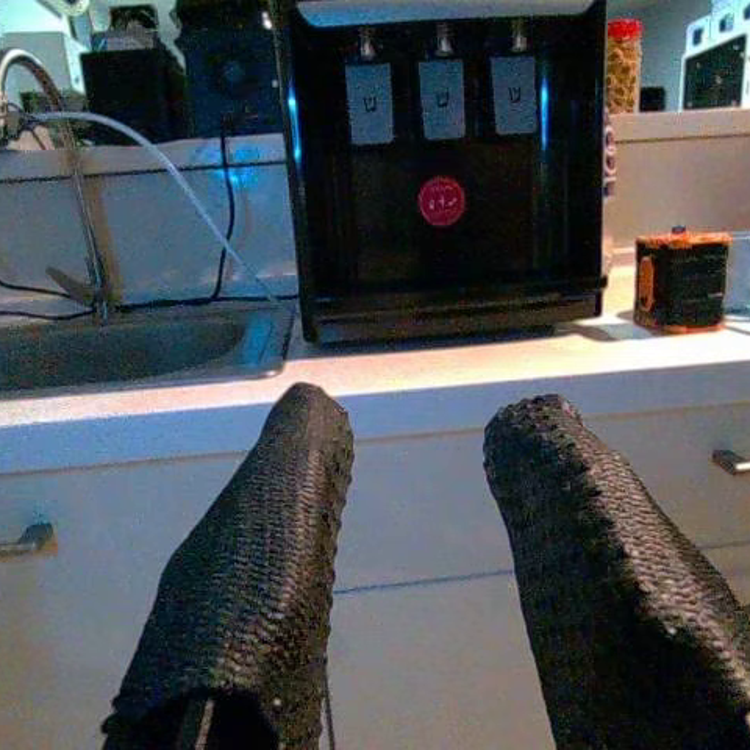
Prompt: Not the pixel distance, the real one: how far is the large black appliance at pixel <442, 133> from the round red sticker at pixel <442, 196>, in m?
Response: A string stretched from the large black appliance at pixel <442, 133> to the round red sticker at pixel <442, 196> would measure 0.054 m.

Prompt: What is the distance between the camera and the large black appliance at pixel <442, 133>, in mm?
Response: The camera sees the large black appliance at pixel <442, 133> at a depth of 552 mm.

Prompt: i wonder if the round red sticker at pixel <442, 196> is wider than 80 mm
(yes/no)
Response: No

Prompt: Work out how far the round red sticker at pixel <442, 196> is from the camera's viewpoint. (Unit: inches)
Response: The round red sticker at pixel <442, 196> appears at a camera distance of 22.5 in.

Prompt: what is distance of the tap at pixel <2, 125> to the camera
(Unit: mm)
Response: Measured from the camera, the tap at pixel <2, 125> is 618 mm away.

